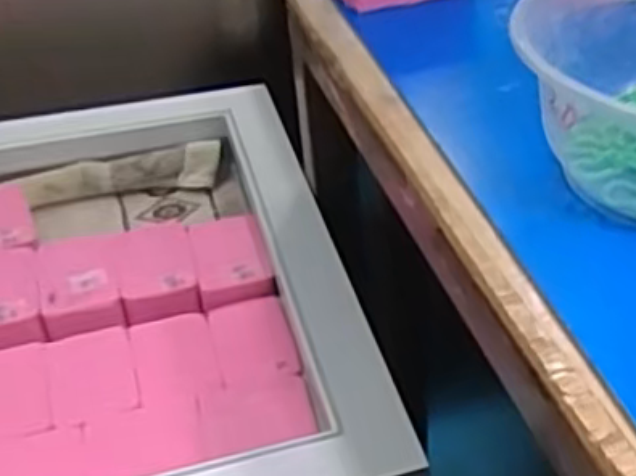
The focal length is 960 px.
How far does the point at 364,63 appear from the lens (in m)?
0.458

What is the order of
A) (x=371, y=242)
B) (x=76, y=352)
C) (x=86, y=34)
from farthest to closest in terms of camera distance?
(x=371, y=242), (x=86, y=34), (x=76, y=352)

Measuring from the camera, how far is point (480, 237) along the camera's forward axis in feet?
1.130

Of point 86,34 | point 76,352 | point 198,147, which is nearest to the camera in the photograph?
point 76,352

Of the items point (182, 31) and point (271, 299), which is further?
point (182, 31)

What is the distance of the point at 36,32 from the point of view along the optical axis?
81.5 cm

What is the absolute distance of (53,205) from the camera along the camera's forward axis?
0.722 metres

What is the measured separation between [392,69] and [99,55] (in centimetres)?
44.3

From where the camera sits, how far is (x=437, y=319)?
1.062 meters

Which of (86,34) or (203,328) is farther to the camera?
(86,34)

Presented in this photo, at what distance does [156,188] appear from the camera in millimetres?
729

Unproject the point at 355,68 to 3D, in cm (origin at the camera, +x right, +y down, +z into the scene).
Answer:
(1.8, -8.1, 45.7)

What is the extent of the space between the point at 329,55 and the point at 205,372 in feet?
0.642

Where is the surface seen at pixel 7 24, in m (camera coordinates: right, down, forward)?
(-0.245, -0.171, 0.814)

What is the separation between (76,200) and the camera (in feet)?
2.370

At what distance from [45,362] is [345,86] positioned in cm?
24.7

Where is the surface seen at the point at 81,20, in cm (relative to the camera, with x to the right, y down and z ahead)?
(-18.9, -17.8, 81.7)

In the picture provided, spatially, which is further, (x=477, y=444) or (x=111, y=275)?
(x=477, y=444)

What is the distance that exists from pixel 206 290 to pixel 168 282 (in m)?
0.023

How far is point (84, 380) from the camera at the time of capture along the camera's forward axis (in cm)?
56.1

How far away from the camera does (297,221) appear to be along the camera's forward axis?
640 mm

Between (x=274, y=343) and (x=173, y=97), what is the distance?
260mm

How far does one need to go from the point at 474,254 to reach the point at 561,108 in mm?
60
